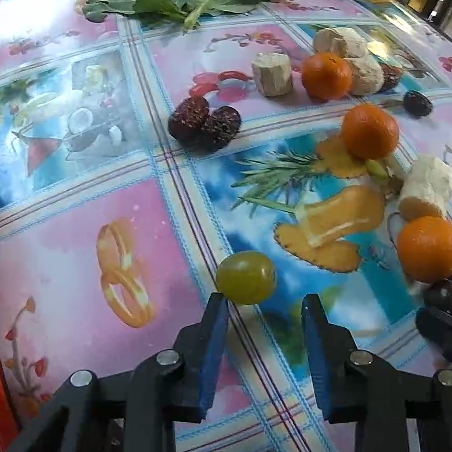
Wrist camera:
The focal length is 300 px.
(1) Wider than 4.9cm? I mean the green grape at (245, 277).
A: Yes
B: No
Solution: B
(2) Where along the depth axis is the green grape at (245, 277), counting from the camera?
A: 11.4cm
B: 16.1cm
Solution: A
